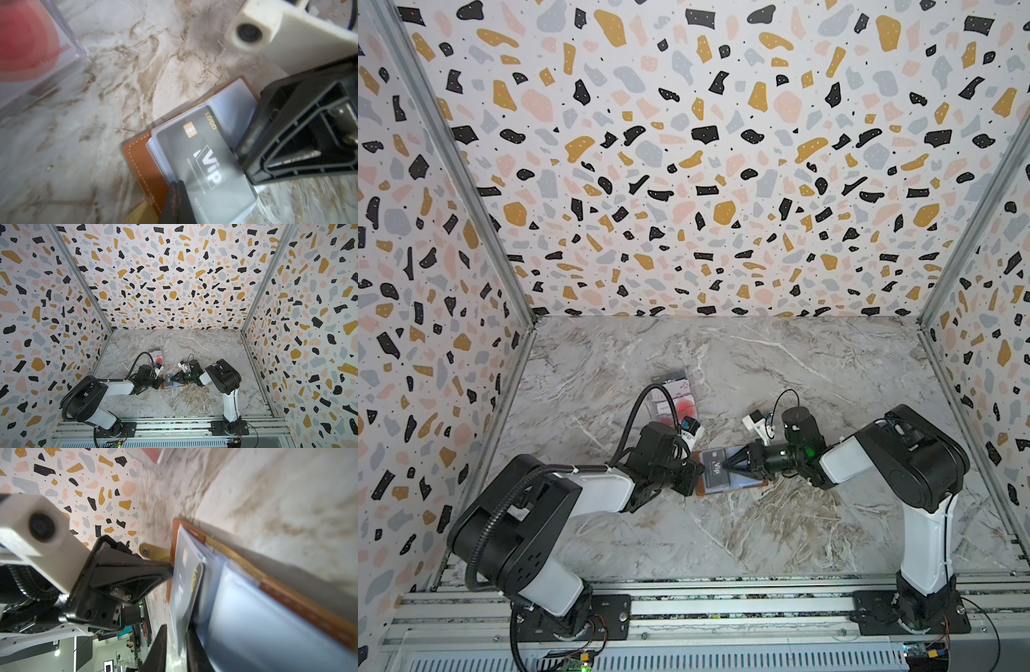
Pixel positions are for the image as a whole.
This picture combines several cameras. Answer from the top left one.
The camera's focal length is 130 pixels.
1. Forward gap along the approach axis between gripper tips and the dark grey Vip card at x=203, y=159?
0.016m
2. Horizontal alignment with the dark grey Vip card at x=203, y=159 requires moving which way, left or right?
right
